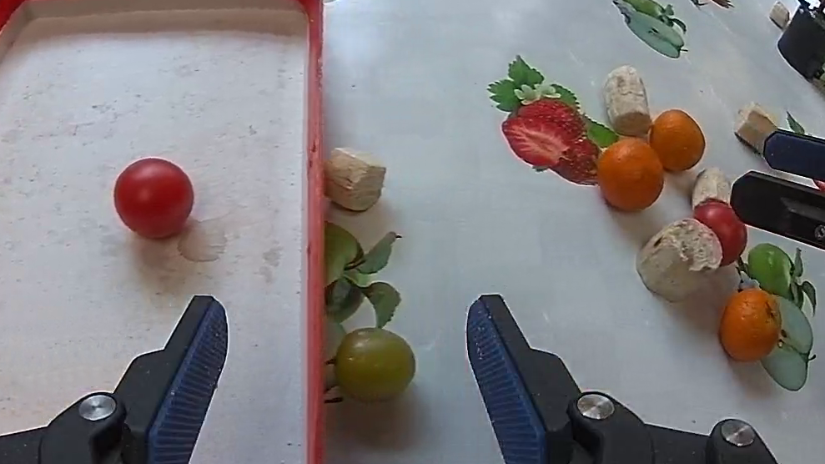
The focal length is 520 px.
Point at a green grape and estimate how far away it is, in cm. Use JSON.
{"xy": [373, 361], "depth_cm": 15.9}
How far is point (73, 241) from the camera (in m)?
0.195
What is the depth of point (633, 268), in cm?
21.3
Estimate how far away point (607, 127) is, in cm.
27.1
